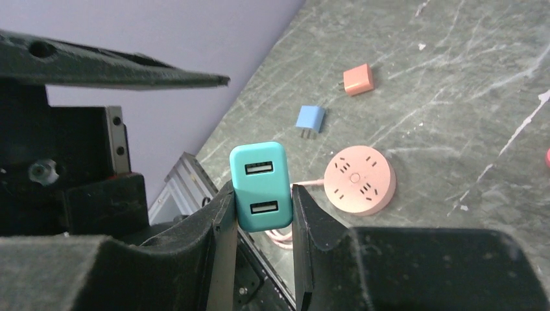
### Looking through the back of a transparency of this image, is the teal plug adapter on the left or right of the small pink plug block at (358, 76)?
Right.

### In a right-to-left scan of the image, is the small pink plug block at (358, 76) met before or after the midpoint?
Before.

